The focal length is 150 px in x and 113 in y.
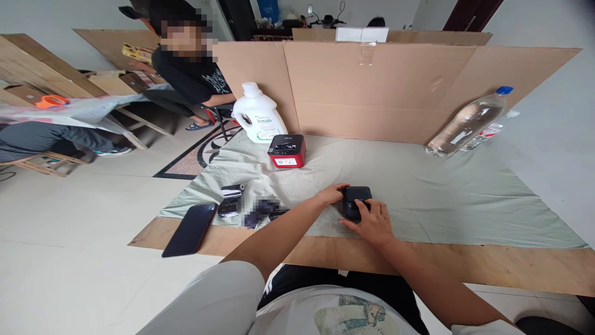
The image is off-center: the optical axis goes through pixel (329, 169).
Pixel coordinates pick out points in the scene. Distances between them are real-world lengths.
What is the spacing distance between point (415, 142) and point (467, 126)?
0.203m

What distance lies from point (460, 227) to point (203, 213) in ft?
2.532

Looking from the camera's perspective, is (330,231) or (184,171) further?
(184,171)

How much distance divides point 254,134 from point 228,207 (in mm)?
404

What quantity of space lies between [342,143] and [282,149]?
29.5 centimetres

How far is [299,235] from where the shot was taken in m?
0.307

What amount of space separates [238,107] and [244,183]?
0.370m

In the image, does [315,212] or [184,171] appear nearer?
[315,212]

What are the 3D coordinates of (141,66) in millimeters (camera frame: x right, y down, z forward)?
(-1434, -1040, 1110)

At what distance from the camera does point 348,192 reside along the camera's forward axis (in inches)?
17.19

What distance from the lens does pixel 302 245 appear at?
37.9 cm

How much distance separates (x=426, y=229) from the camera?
0.422 meters

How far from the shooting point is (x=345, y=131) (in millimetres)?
717

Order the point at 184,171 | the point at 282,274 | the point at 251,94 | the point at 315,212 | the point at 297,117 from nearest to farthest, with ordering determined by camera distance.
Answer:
the point at 315,212
the point at 282,274
the point at 251,94
the point at 297,117
the point at 184,171

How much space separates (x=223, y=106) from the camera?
107.7cm

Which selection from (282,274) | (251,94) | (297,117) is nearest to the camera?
(282,274)

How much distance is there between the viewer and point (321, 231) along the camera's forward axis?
0.409m

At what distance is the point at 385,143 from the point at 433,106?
245 millimetres

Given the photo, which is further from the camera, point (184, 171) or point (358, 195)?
point (184, 171)

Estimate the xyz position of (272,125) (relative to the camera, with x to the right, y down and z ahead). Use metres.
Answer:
(-0.230, -0.239, 0.603)

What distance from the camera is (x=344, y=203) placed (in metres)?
0.434

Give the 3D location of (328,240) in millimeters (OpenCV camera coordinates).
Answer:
(-1, 251, 393)

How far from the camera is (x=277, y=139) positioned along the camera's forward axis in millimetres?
560
